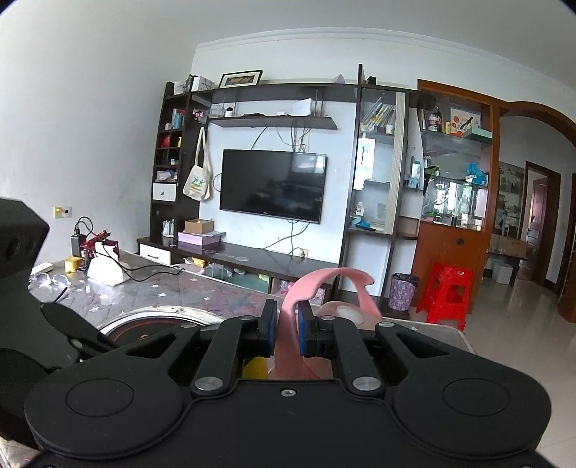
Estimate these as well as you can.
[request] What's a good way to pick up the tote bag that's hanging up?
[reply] Lift it by its straps
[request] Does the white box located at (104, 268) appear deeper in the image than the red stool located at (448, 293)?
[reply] no
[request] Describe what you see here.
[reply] A black gripper with pink curved tips is in front of a living room with a wall-mounted TV, dark shelving, a long low cabinet and a wooden archway.
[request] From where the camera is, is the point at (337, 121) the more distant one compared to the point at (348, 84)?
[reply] yes
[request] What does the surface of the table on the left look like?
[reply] It has a speckled grey, stone-like pattern.
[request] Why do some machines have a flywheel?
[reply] A flywheel stores rotational energy and helps keep the machine's speed steady.
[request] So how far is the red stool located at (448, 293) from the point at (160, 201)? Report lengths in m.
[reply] 2.9 m
